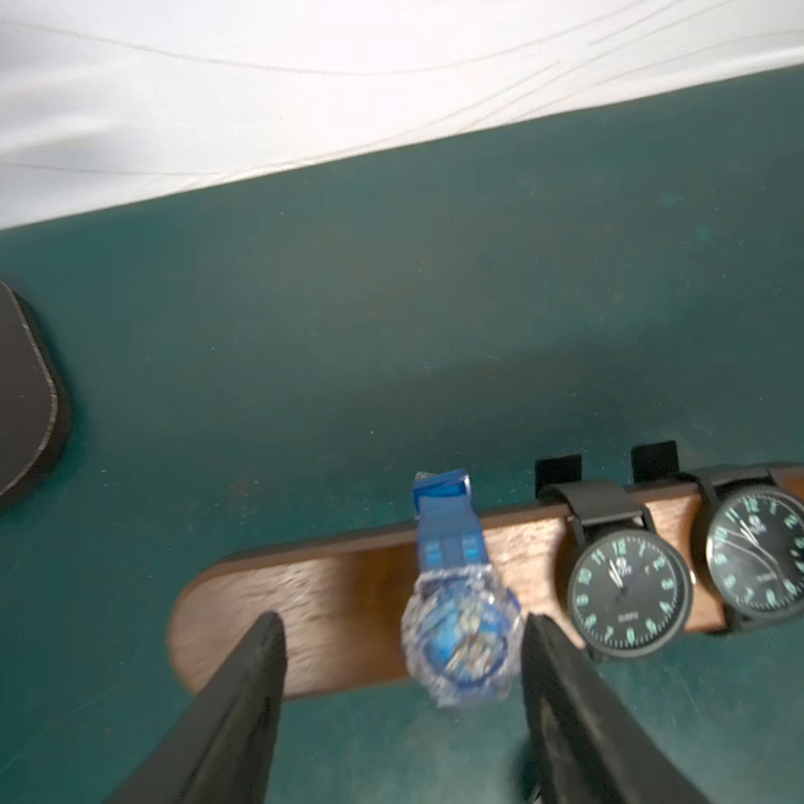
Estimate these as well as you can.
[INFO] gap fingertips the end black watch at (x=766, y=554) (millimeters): 127
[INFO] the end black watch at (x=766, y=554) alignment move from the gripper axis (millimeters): 117 to the right, 22 down
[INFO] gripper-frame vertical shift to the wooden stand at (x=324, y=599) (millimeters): 39 down
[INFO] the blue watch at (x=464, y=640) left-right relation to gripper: right
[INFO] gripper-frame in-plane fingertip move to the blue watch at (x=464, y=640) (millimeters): 18 to the right, 36 down
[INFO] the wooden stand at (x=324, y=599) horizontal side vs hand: left
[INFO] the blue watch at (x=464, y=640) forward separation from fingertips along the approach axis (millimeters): 26
